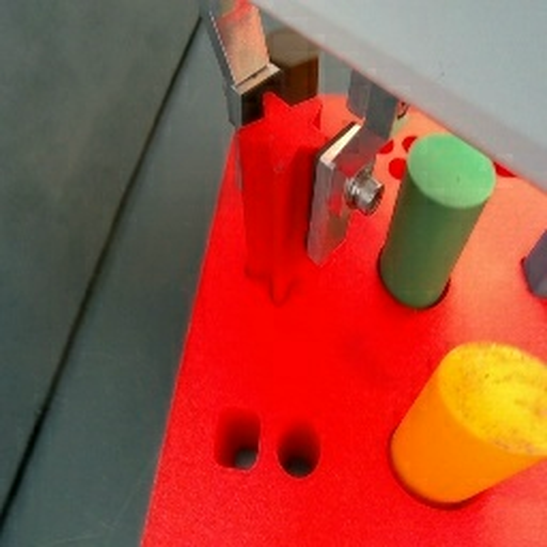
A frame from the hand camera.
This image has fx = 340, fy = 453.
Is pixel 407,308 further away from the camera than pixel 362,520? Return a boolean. true
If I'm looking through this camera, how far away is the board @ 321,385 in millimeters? In camera coordinates, the board @ 321,385 has a depth of 147 millimetres.
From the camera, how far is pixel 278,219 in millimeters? The z-distance from the camera to pixel 278,219 is 131 millimetres.
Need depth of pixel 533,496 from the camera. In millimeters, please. The depth of pixel 533,496 is 124 millimetres.
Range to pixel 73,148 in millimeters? Pixel 73,148 is at a depth of 252 millimetres.
